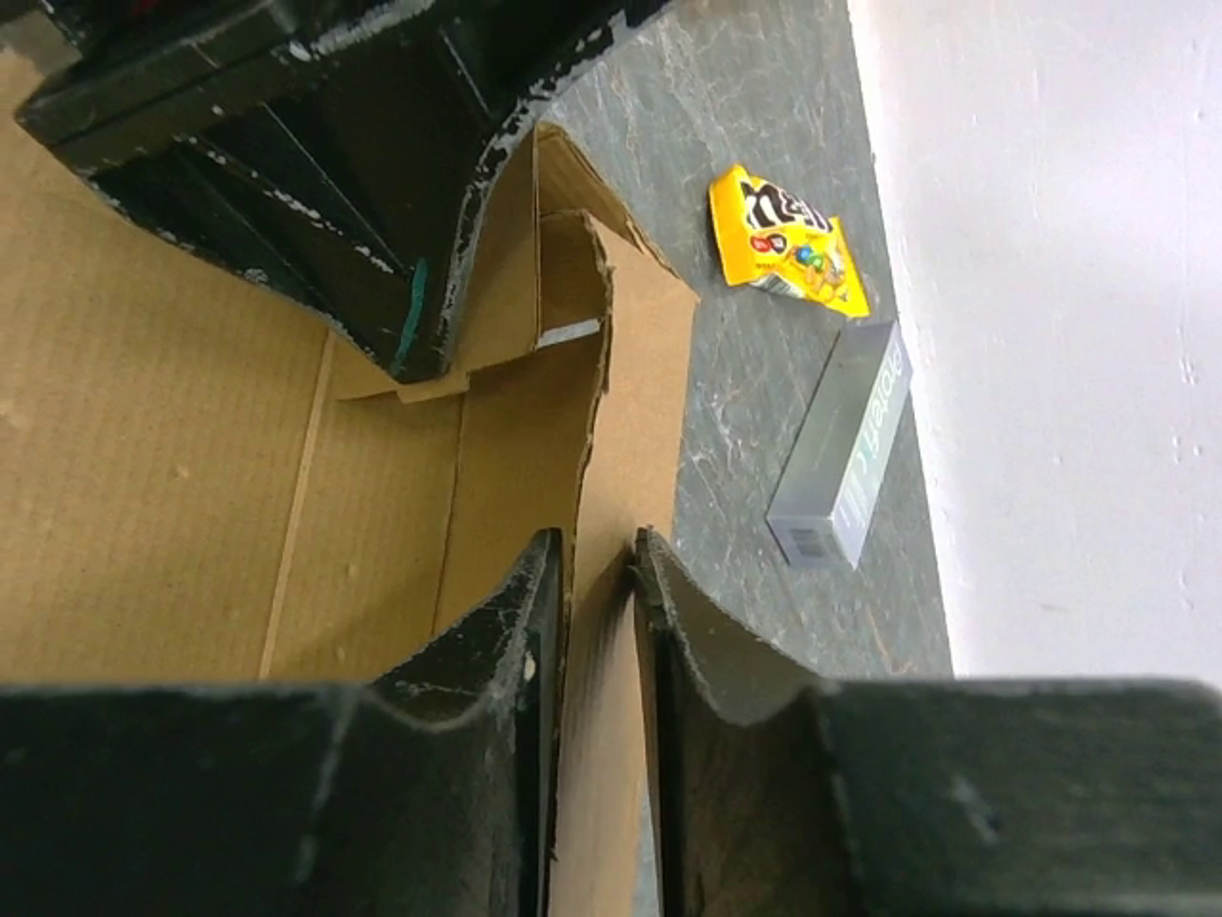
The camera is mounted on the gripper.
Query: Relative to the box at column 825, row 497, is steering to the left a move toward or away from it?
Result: away from
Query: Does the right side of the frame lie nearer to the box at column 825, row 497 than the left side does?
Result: yes
